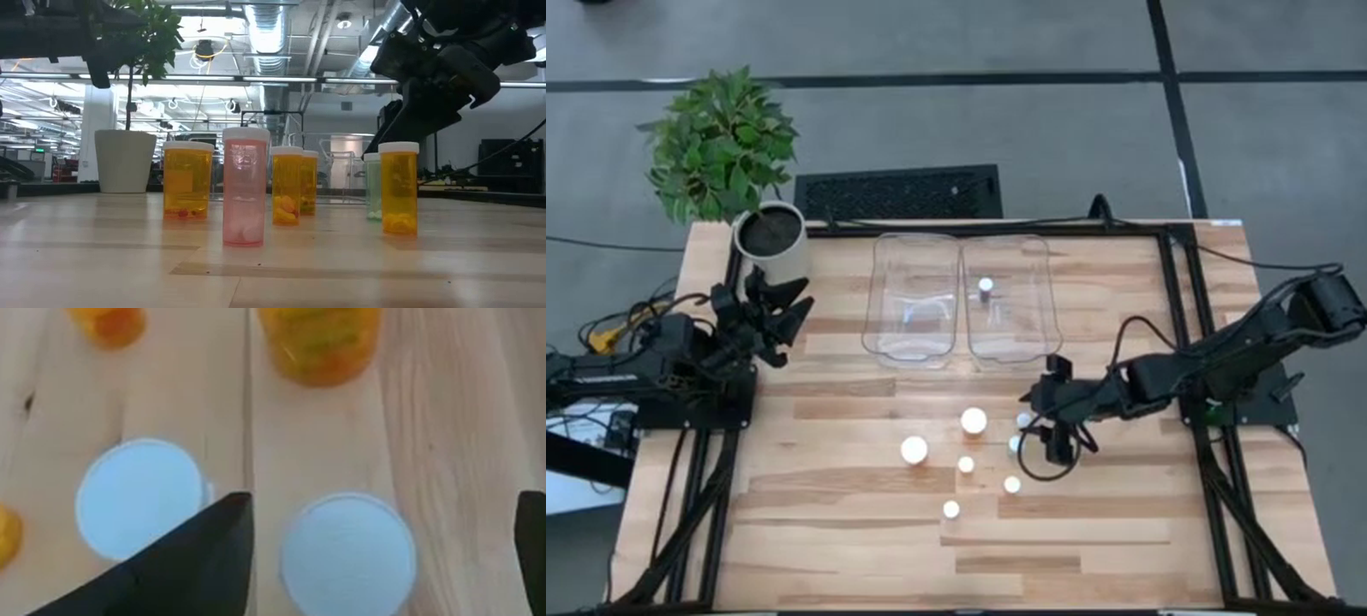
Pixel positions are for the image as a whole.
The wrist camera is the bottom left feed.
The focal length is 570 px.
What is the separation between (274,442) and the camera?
0.616 feet

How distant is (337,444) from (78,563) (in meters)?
0.09

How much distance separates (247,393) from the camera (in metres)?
0.20

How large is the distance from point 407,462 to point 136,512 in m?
0.09

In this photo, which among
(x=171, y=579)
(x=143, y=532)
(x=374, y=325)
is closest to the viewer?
(x=171, y=579)

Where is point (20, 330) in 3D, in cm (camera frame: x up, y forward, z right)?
(4.9, 21.4, -9.3)

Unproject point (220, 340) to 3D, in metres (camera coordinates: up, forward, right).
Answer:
(0.044, 0.204, -0.018)

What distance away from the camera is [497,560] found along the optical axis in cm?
16.7

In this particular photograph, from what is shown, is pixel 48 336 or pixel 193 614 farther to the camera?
pixel 48 336

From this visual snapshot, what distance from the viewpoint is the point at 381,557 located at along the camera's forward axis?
0.372 feet

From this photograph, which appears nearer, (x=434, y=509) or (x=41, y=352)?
(x=434, y=509)

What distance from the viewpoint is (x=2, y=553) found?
17.8cm

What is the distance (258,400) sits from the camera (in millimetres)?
194

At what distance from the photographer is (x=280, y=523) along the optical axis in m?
0.18

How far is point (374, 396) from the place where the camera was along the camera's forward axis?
0.623 feet

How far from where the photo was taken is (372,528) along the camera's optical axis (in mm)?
115

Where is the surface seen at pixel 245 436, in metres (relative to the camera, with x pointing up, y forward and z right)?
(0.008, 0.189, -0.009)

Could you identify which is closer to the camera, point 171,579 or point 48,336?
point 171,579

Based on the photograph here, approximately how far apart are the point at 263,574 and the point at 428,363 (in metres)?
0.09

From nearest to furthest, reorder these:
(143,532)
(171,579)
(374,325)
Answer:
(171,579) → (143,532) → (374,325)

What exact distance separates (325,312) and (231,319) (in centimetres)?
6.3

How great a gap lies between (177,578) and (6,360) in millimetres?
169

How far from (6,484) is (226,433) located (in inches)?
2.88
